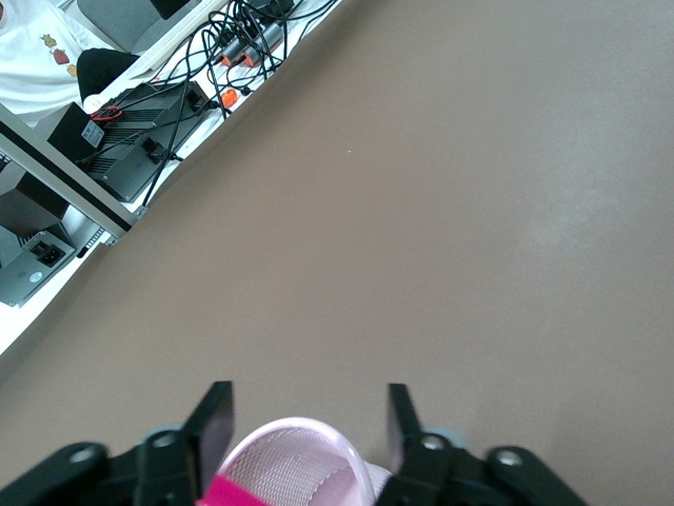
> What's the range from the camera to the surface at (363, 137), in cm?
Approximately 49.4 centimeters.
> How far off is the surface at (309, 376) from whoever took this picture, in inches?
Its depth is about 13.3 inches.
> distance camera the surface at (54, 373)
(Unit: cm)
Around 48.4 centimeters.
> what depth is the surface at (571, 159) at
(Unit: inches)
13.8 inches.
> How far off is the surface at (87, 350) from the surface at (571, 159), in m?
My estimate is 0.553 meters.
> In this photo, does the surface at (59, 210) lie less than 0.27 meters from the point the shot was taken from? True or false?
false
